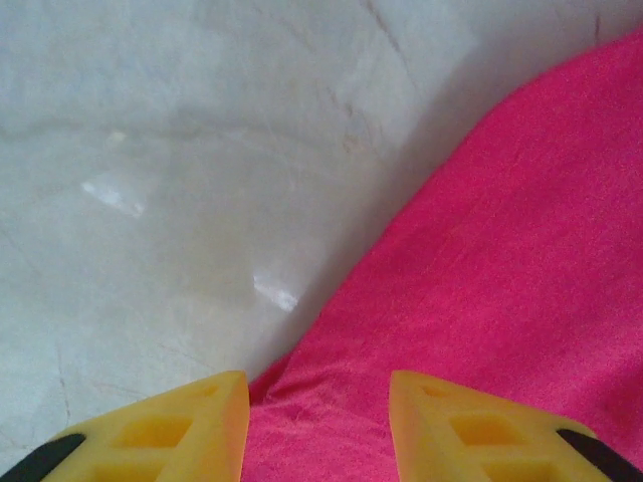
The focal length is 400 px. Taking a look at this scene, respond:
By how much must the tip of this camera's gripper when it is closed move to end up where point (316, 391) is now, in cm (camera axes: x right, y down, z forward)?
(0.0, 1.0, 2.6)

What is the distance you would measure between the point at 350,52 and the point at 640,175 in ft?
0.238

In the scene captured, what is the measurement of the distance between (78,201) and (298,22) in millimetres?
60

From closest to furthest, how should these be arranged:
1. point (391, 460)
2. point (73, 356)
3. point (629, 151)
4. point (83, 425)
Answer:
point (83, 425) → point (629, 151) → point (73, 356) → point (391, 460)

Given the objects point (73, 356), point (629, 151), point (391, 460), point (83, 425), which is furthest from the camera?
point (391, 460)

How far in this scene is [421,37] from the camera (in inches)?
2.98

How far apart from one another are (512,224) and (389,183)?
3.3cm

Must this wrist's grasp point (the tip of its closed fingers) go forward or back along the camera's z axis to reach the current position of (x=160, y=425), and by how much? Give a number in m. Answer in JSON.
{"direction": "back", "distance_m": 0.022}

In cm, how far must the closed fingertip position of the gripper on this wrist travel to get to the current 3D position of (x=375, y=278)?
3.1

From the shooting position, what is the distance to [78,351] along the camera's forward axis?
10.7 centimetres

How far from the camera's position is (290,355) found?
11.3cm

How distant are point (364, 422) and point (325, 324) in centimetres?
4.3

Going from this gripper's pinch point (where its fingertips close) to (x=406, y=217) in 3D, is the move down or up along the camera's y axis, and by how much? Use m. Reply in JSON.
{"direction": "up", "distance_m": 0.041}

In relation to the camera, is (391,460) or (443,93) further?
(391,460)

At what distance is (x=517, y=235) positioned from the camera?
98 mm

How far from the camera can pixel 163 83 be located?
0.076 metres

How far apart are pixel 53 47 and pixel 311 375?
0.323 ft

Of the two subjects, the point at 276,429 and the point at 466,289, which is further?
the point at 276,429

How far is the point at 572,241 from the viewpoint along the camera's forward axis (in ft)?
0.327

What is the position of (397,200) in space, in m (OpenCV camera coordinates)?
(0.019, -0.010, 0.093)

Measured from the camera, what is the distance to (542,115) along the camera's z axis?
0.083 meters

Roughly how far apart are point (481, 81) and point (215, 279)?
7.5 centimetres

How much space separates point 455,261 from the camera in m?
0.100

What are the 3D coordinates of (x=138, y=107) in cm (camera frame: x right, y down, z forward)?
(-3.5, -2.7, 7.8)

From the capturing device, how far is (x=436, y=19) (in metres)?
0.074

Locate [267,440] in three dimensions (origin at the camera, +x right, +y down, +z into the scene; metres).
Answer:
(-0.016, 0.065, 0.129)

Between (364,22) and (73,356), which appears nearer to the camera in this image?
(364,22)
